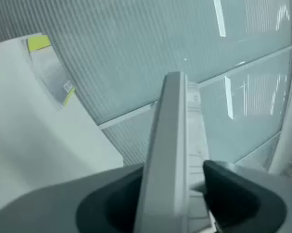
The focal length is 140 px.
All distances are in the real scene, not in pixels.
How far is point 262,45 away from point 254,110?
33.5 cm

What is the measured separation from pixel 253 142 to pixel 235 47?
23.63 inches

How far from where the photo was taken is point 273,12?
346 mm

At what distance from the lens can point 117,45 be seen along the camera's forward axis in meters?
0.388

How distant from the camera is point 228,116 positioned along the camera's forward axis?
569mm

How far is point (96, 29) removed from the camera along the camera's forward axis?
0.360 meters

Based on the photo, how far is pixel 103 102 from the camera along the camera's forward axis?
46.6 centimetres

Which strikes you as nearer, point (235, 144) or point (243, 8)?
point (243, 8)

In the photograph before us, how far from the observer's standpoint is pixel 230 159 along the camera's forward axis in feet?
2.346

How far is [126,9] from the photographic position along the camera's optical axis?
1.117 ft

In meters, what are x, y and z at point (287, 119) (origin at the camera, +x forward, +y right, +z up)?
(0.663, 0.953, -0.064)

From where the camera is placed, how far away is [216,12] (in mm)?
357

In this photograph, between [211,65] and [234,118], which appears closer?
[211,65]

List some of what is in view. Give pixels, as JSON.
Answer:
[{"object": "keyboard", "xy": [173, 135]}]

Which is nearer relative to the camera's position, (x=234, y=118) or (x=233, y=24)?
(x=233, y=24)

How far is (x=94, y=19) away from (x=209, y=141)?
656mm

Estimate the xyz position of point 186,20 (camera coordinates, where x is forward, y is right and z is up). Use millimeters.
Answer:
(369, 118, 308)

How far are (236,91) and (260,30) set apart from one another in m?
0.299
